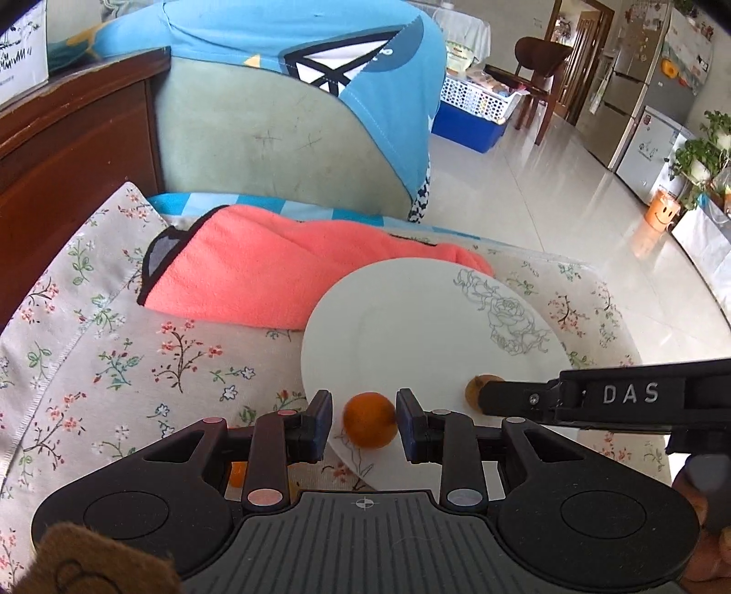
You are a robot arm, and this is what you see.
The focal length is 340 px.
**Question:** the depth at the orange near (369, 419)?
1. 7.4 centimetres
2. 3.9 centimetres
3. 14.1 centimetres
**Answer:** 3

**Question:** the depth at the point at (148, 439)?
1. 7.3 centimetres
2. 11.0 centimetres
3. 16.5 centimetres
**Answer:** 3

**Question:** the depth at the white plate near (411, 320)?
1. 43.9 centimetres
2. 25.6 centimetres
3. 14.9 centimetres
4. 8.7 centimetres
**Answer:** 2

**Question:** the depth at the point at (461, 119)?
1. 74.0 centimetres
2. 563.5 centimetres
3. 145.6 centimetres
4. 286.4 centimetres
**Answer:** 3

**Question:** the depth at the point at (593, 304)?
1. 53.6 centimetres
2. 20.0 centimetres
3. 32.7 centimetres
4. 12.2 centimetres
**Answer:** 3

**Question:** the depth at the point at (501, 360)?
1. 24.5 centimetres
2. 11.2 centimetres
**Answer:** 1

